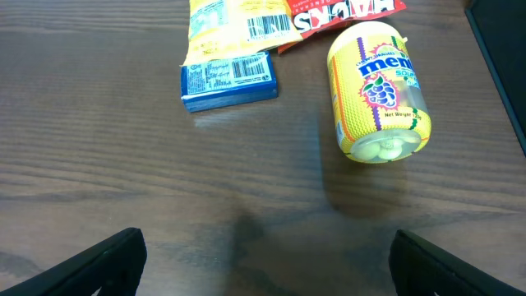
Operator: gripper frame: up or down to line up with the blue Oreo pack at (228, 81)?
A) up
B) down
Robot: A)
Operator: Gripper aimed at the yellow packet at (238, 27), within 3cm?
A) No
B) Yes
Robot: A)
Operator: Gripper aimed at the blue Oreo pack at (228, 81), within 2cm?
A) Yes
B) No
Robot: B)
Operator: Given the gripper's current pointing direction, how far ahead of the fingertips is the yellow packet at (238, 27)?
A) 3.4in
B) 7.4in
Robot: B)
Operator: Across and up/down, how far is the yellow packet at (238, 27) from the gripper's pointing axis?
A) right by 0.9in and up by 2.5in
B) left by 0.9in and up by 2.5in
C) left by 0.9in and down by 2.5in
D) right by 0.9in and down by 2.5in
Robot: B)
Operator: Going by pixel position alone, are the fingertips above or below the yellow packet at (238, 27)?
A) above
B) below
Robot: B)
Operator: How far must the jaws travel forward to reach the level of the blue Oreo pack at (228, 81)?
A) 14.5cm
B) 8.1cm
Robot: A)
